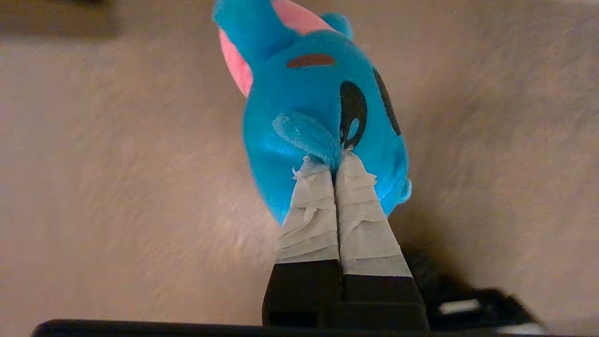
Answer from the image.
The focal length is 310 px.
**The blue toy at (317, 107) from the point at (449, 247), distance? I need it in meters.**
0.736 meters

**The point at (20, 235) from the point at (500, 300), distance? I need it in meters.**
0.872 meters

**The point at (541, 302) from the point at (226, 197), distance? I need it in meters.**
0.956 meters

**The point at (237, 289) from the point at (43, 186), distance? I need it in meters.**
0.423 meters

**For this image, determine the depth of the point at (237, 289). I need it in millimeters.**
686 millimeters

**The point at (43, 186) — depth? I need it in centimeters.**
53.0 centimeters

